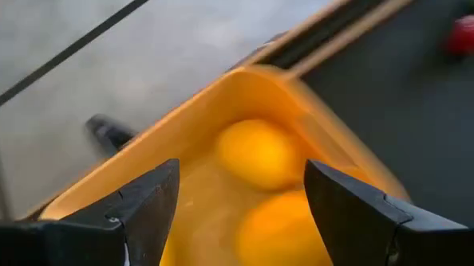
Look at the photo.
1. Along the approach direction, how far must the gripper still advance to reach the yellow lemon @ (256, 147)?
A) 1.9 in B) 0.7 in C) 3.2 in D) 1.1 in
C
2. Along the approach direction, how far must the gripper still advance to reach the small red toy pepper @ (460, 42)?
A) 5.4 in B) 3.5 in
A
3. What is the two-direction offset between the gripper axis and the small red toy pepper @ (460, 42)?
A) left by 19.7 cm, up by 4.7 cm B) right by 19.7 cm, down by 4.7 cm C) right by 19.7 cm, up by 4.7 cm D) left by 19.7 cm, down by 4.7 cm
C
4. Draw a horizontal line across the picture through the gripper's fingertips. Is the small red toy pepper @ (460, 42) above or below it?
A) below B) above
B
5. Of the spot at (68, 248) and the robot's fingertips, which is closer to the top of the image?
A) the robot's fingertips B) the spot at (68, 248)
A
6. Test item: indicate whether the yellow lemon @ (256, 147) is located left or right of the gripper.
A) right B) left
A
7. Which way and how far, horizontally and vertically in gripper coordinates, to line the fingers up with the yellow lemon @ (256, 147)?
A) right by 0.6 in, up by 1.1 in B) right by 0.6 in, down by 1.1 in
B
